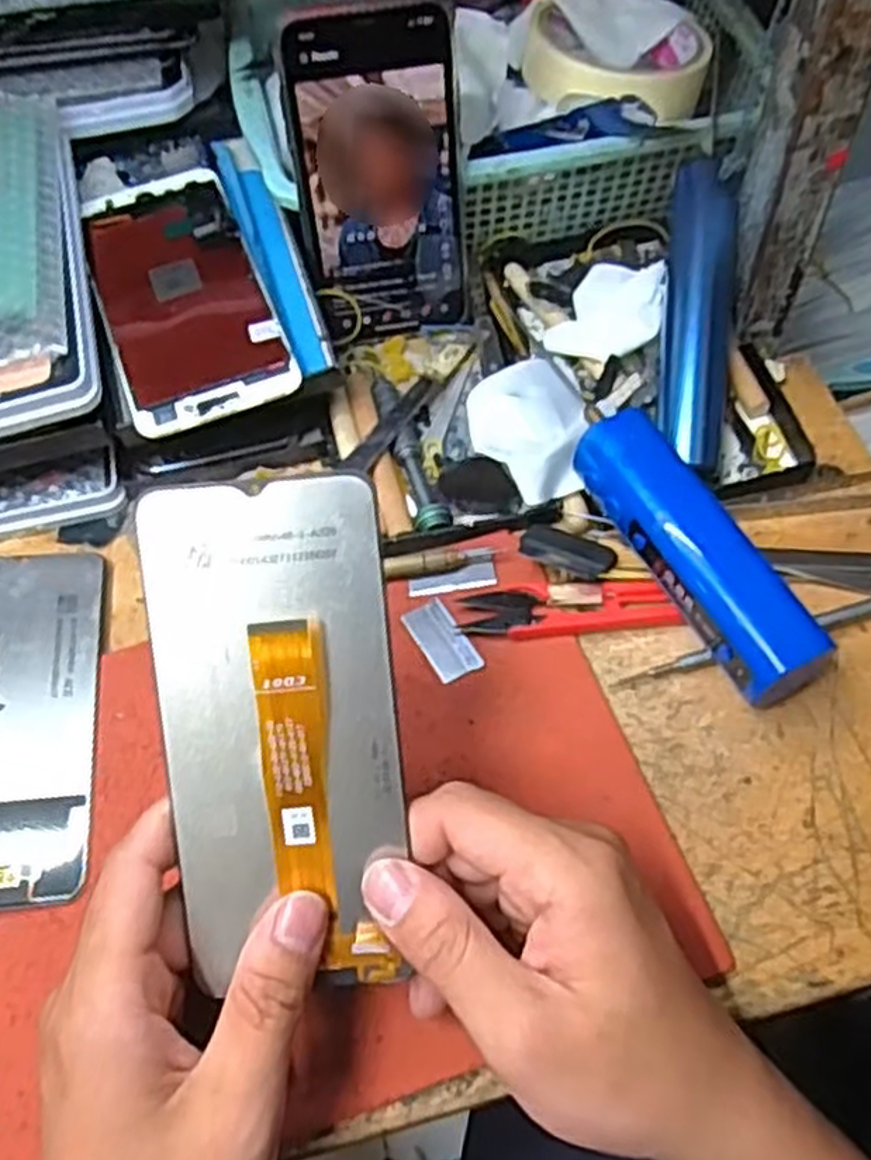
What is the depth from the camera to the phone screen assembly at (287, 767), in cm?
28.9
